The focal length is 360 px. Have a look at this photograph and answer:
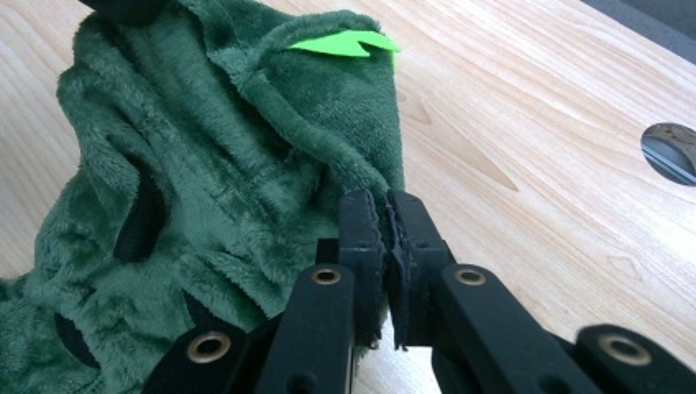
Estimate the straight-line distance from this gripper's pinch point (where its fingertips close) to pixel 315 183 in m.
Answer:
0.022

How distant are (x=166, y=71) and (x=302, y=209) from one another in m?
0.067

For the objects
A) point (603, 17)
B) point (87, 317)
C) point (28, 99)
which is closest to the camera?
point (87, 317)

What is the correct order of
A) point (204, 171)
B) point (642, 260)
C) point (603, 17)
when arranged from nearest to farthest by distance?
point (204, 171) → point (642, 260) → point (603, 17)

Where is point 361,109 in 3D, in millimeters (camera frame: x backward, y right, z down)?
(-97, 4, -24)

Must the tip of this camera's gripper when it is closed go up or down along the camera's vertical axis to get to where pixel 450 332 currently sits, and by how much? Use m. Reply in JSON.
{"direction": "down", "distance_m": 0.019}

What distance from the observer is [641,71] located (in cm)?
26.5

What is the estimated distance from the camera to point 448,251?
0.261 ft

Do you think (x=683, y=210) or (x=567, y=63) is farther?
(x=567, y=63)

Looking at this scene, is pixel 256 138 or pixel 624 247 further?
pixel 624 247

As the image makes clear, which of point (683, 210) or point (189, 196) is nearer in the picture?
point (189, 196)

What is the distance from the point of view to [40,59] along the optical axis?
10.33 inches

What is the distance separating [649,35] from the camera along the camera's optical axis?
28.0cm

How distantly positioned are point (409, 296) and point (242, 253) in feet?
0.204

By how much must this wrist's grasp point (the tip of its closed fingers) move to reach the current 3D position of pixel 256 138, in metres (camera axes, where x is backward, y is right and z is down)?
(-0.006, -0.039, -0.026)

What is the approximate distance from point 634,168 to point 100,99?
0.963ft

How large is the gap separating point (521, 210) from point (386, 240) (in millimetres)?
159

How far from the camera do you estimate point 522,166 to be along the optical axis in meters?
0.231

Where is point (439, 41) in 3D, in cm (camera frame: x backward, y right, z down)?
(-27.4, 7.1, -11.9)

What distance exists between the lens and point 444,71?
26.2cm

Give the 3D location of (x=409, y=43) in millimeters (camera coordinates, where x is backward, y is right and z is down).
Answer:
(-273, 48, -117)

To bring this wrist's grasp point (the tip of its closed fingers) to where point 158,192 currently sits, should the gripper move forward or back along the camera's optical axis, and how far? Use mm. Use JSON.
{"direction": "forward", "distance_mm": 23}

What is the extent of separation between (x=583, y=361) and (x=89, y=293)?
17.6 cm

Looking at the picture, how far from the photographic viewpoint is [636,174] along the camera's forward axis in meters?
0.229

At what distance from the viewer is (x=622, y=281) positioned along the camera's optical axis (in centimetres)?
20.1

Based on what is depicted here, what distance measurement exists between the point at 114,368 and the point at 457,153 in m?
0.211

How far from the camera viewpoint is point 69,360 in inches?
6.34
